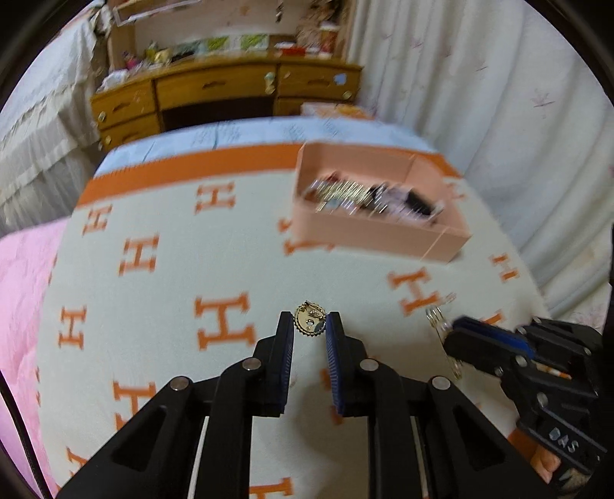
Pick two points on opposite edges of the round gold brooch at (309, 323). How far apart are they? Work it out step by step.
True size ≈ 1.9 cm
Edge pixels: (308, 336), (311, 302)
Size in pixels = √((311 − 308)² + (336 − 302)²) = 34 px
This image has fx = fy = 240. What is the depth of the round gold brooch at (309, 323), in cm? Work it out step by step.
Depth = focal length × true size ÷ size in pixels = 240 × 1.9 ÷ 34 = 13.4 cm
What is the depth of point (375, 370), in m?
0.074
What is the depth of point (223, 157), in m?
0.298
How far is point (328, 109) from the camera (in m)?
0.700
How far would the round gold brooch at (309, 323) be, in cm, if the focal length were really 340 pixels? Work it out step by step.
Depth = focal length × true size ÷ size in pixels = 340 × 1.9 ÷ 34 = 19.0 cm
